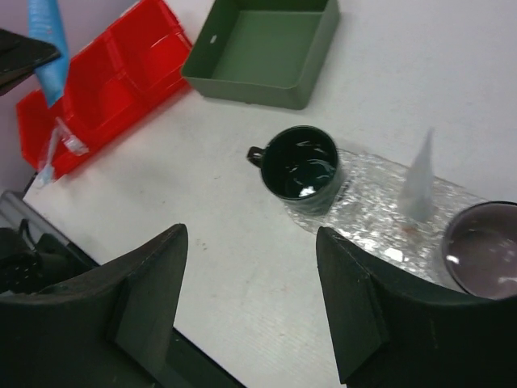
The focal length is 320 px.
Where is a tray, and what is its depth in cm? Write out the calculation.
Location: (259, 52)
Edges: (198, 39), (324, 56)
Size in pixels = sqrt((324 - 198)^2 + (56 - 39)^2) = 127 px
Physical size: about 20.7 cm
Depth = focal length * physical size / size in pixels = 320 * 20.7 / 127 = 52.2 cm
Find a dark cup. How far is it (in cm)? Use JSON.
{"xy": [299, 163], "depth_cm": 42.5}
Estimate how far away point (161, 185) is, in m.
0.53
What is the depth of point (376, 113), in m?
0.42
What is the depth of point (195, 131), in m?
0.54
